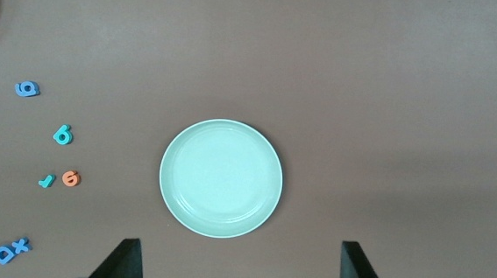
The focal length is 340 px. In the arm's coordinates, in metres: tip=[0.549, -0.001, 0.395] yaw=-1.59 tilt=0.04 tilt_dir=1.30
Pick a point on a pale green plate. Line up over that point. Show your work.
Pale green plate: pixel (221, 178)
Spot straight below the gripper: (267, 136)
Error right in the image ≈ -0.077 m
Error up in the image ≈ -0.071 m
Image right, in the arm's axes = (cos(yaw), sin(yaw)) = (cos(-1.59), sin(-1.59)) = (-0.019, -1.000)
Image up, in the arm's axes = (-sin(yaw), cos(yaw)) = (1.000, -0.019)
Move = error right × image right + error up × image up = -0.077 × (-0.019, -1.000) + (-0.071) × (1.000, -0.019) = (-0.070, 0.078) m
Target = tip + move = (0.549, -0.001) + (-0.070, 0.078) = (0.479, 0.077) m
Distance to move = √((-0.070)² + 0.078²) = 0.105 m
Already lined up (within 0.02 m)? 0.105 ≥ 0.02, so no
